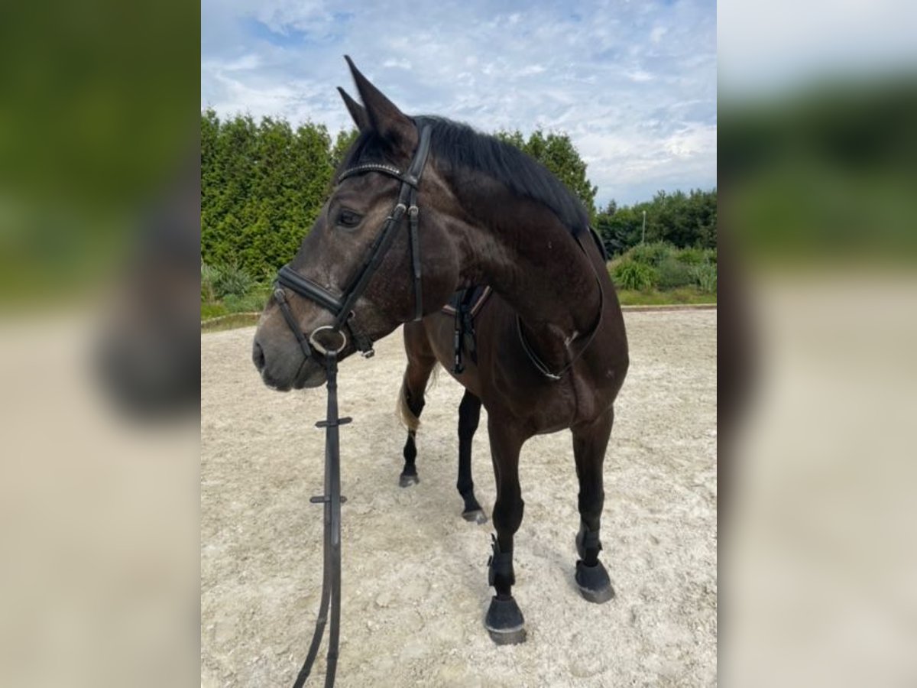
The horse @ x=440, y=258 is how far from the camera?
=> It's 6.1 feet away.
